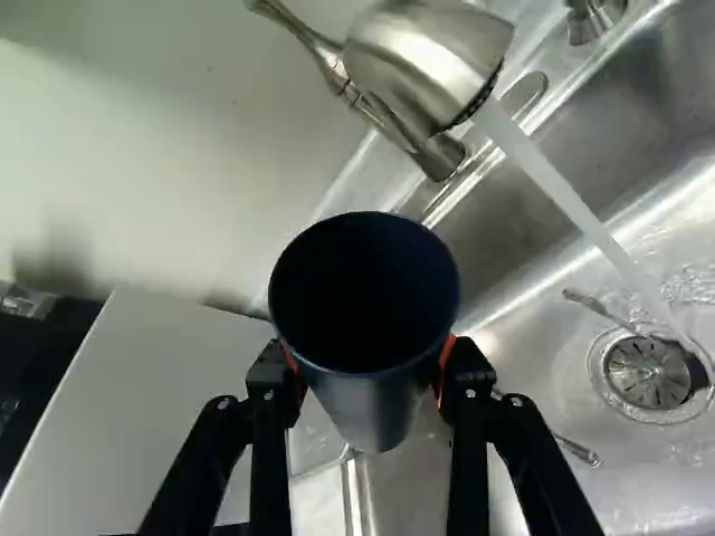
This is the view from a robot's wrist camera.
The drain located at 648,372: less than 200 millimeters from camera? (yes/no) no
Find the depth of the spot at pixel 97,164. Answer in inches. 15.1 inches
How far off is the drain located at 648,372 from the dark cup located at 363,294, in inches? 14.8 inches
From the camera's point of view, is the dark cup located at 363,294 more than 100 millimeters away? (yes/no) yes
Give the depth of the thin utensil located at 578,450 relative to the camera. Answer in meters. 0.324 meters
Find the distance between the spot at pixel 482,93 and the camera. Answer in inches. 4.0 inches
